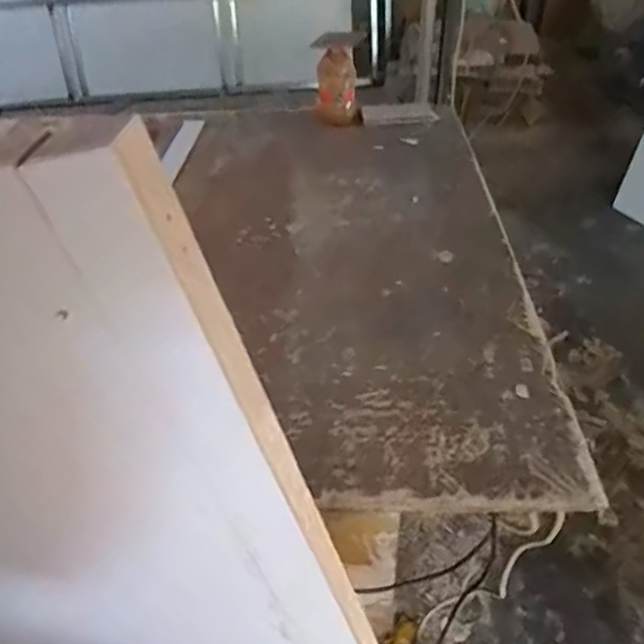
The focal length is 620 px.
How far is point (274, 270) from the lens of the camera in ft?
3.583

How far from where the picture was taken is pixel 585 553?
1451mm

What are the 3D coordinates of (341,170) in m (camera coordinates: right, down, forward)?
(0.042, -0.326, 1.323)

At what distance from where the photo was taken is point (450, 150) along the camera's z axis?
1383mm

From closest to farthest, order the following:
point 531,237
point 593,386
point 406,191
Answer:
point 406,191 < point 593,386 < point 531,237

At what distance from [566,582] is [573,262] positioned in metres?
1.372

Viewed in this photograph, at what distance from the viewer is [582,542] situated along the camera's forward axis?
149.4 cm

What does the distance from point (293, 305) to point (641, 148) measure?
6.645 ft

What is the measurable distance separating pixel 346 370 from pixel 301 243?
0.340 m

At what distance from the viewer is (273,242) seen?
1150 mm

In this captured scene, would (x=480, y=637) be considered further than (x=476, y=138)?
No

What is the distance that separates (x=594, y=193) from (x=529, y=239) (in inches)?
18.15

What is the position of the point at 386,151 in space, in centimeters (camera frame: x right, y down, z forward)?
(14.6, -38.4, 138.5)

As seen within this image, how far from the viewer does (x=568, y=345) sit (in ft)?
6.452

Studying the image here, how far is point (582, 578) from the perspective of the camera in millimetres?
1412

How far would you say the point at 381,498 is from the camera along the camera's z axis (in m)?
0.733

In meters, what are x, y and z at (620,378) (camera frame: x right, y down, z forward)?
(0.919, 0.175, 1.897)

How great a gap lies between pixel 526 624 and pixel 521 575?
104 millimetres

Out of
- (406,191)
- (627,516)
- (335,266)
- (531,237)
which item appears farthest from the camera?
(531,237)

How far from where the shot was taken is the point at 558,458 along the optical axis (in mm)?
771

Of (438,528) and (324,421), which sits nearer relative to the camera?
(324,421)

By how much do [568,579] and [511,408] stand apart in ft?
2.649

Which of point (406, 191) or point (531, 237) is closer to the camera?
point (406, 191)
